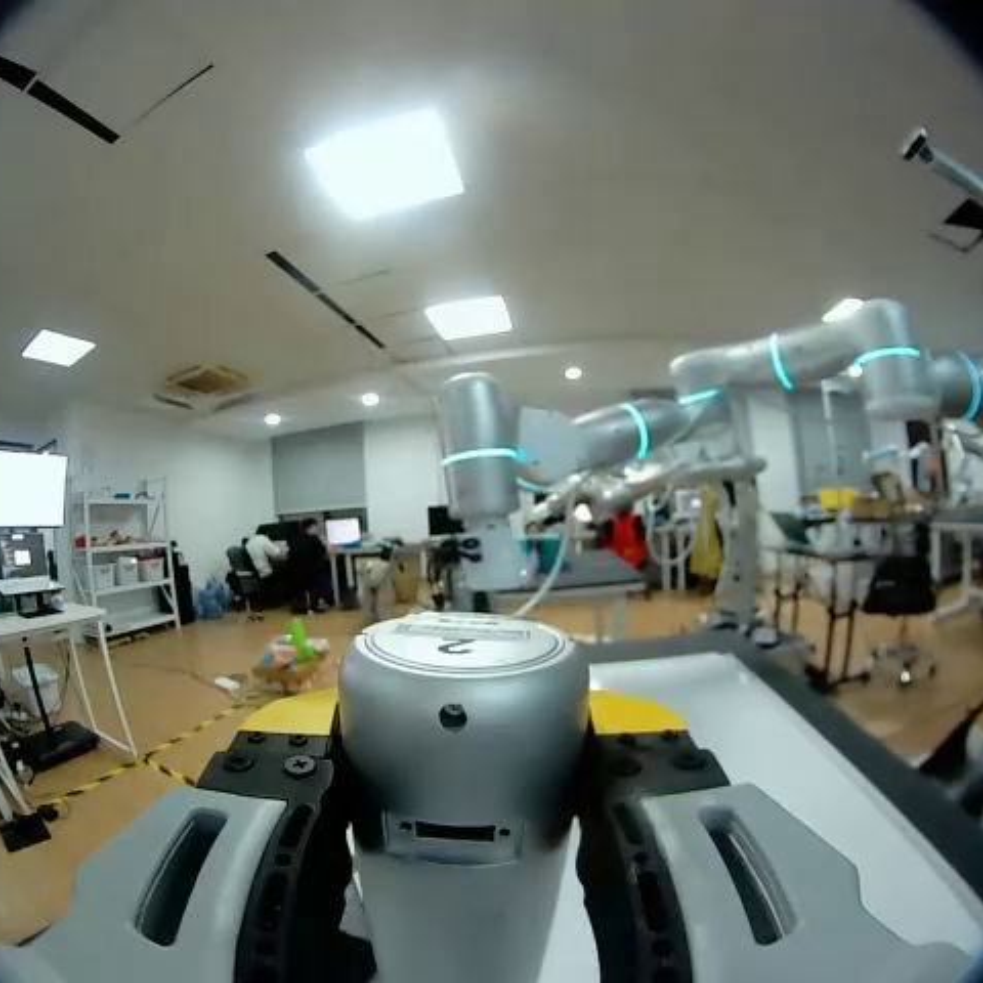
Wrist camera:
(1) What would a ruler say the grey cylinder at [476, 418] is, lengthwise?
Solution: about 7.5 inches
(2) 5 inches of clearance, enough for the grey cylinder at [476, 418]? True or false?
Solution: true
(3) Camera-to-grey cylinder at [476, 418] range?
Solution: about 21.5 inches
